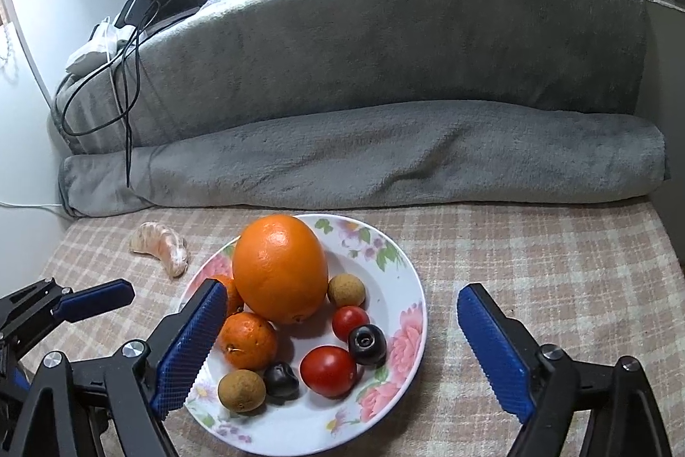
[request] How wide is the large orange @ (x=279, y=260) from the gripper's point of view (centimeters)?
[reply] roughly 6.2 centimeters
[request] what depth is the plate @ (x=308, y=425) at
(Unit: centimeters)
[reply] roughly 14.4 centimeters
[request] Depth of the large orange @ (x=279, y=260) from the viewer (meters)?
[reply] roughly 0.186 meters
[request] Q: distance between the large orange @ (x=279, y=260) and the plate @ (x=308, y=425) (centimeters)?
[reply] roughly 10.1 centimeters
